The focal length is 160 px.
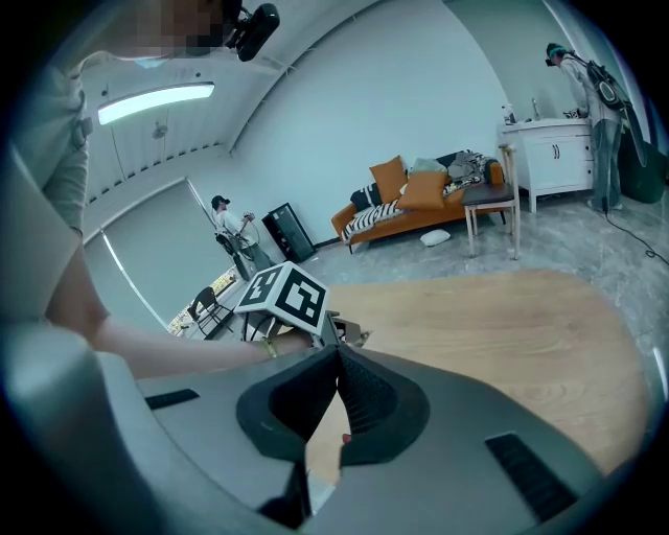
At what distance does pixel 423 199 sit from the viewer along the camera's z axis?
3.684ft

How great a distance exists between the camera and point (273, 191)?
2636 millimetres

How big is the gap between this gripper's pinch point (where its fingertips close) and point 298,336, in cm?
7.6

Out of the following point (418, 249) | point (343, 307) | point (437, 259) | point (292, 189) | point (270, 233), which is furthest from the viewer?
point (270, 233)

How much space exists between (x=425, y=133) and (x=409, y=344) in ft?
6.70

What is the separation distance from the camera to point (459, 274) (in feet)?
2.92

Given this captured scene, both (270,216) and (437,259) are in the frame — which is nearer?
(437,259)

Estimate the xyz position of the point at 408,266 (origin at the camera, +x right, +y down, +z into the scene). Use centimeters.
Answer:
(58.3, -2.1, 124.1)

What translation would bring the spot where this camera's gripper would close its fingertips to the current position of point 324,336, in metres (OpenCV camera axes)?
(-0.007, 0.019, 0.052)

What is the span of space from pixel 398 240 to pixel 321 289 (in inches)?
66.75

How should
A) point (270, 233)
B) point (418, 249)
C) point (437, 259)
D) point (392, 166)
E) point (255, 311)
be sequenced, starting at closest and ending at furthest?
point (255, 311) < point (437, 259) < point (418, 249) < point (392, 166) < point (270, 233)

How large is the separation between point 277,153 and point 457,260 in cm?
284.6

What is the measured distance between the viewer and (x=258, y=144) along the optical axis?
2.14 meters

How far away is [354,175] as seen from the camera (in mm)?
1905

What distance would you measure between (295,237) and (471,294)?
2.74 meters

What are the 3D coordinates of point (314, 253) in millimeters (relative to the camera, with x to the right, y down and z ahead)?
(-446, -302, 2917)

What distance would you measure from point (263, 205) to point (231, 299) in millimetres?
1954

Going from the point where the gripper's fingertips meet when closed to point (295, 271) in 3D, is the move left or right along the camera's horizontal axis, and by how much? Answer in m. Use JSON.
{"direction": "left", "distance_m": 0.039}

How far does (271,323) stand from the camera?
0.16 m

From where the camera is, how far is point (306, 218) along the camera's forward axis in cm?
271.0

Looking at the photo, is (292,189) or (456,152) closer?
(456,152)

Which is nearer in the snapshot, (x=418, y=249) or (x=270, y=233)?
(x=418, y=249)

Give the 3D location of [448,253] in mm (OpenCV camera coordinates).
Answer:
(886, -129, 1101)

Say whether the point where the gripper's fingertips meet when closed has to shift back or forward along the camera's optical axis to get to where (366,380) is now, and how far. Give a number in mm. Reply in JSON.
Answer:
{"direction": "back", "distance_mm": 31}

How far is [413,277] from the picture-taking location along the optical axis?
1.11 m

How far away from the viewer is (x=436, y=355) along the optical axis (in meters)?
0.24

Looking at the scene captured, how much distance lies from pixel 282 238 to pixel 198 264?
5.185 feet
